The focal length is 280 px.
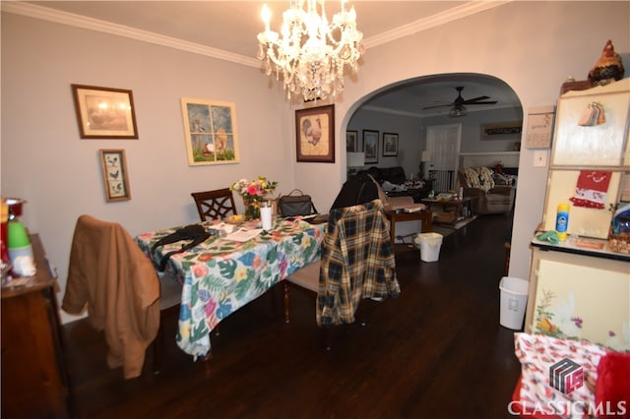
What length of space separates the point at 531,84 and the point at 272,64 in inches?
105

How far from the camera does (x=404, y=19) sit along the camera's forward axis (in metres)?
2.47

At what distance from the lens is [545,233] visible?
170 centimetres

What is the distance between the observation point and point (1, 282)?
106cm

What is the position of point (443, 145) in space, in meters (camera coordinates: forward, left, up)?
(7.96, -3.65, 1.83)

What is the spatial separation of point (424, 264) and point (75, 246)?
3.27 metres

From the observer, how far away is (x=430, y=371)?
175 cm

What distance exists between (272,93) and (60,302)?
10.2ft

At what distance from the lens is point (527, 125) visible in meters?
2.13

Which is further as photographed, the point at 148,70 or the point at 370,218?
the point at 148,70

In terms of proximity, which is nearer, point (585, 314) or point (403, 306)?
point (585, 314)

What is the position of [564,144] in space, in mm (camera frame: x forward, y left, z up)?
(1734, -1544, 405)

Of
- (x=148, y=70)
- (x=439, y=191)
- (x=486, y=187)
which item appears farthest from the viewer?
(x=439, y=191)

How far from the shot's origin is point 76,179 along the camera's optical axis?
2348 millimetres

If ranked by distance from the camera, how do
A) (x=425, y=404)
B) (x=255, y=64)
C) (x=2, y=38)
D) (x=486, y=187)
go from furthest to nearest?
(x=486, y=187) > (x=255, y=64) > (x=2, y=38) > (x=425, y=404)

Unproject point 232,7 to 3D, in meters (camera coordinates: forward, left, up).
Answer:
(2.18, 0.64, 1.57)

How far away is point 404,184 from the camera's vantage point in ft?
21.9

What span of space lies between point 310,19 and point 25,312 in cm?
194

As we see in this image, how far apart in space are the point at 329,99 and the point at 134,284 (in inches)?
108

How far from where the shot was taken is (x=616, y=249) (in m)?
1.47

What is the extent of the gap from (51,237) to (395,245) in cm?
365

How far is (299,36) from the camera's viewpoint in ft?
5.49

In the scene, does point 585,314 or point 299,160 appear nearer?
point 585,314
